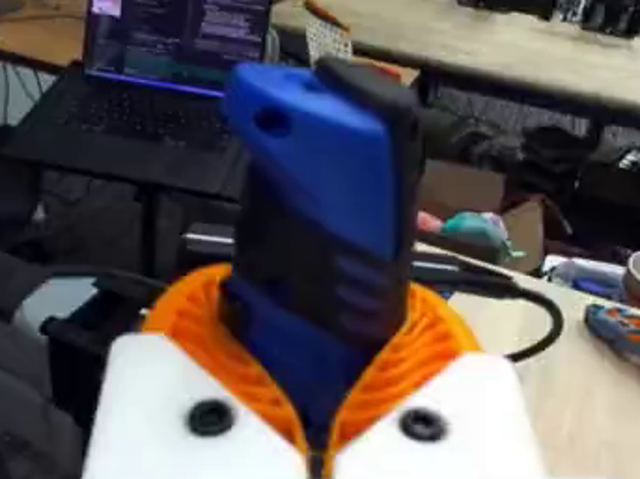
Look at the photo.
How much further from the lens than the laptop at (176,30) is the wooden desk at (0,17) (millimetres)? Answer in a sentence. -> From the viewpoint, the wooden desk at (0,17) is farther than the laptop at (176,30) by approximately 704 mm.
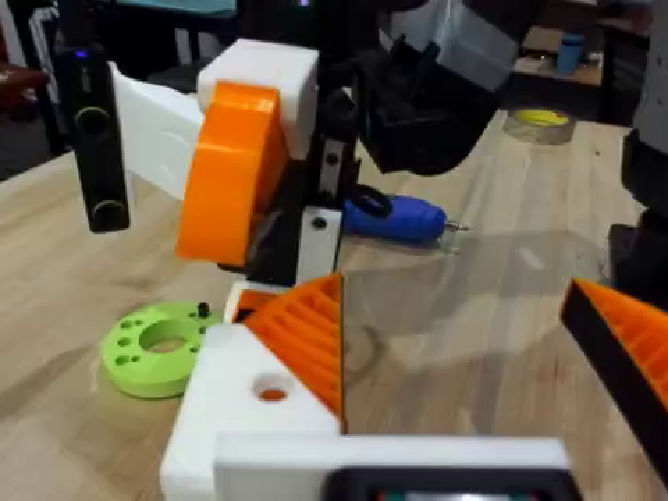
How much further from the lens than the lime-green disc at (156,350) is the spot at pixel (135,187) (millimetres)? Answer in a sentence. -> From the viewpoint, the spot at pixel (135,187) is farther than the lime-green disc at (156,350) by approximately 238 mm.
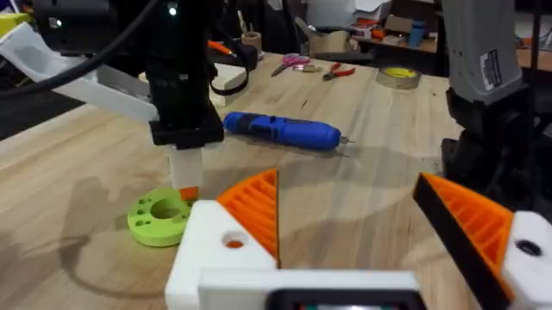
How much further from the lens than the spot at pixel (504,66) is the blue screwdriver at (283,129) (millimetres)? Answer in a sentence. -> From the viewpoint, the blue screwdriver at (283,129) is farther than the spot at pixel (504,66) by approximately 149 mm.
